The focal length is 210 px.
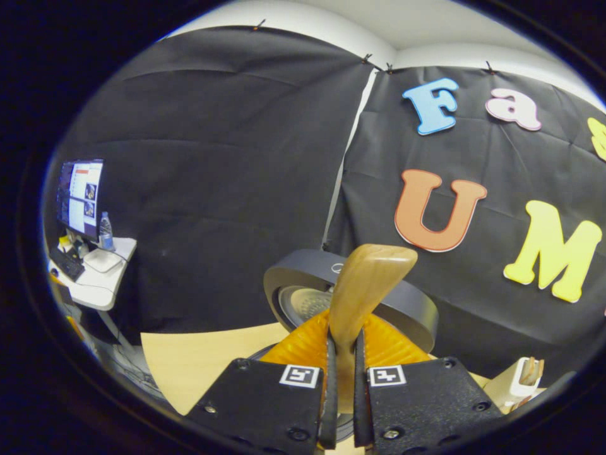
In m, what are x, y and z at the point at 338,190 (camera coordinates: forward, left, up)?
(0.910, -0.160, 0.193)

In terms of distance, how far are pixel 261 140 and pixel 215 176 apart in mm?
315

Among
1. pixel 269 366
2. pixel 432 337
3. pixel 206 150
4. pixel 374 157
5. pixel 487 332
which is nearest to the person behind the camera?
pixel 269 366

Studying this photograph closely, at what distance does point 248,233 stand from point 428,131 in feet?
3.459

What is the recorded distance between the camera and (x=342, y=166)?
88.6 cm

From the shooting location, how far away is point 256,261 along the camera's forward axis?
1.183 meters

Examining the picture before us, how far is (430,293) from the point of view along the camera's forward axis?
553 mm

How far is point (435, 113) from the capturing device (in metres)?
0.561

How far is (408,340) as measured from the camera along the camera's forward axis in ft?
0.269

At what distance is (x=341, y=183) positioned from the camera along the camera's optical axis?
0.877m

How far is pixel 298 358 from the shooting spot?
0.256 ft

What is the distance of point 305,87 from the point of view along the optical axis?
2.869 ft

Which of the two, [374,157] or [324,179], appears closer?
[374,157]

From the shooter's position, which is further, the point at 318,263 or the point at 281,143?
the point at 281,143

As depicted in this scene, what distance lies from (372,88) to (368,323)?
1.156 m

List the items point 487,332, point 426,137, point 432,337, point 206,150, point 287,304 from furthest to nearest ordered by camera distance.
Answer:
point 206,150 > point 426,137 > point 487,332 > point 287,304 > point 432,337

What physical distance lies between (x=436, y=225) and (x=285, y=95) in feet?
3.454

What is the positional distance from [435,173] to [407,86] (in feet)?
1.795

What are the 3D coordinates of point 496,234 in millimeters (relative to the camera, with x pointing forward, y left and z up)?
(416, -593, -20)

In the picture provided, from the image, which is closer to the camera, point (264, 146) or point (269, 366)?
point (269, 366)

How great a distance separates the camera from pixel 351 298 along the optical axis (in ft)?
0.279

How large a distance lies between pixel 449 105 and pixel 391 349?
93.4 cm

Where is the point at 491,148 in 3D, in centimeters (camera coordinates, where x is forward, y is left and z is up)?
(42.1, -63.2, 32.8)
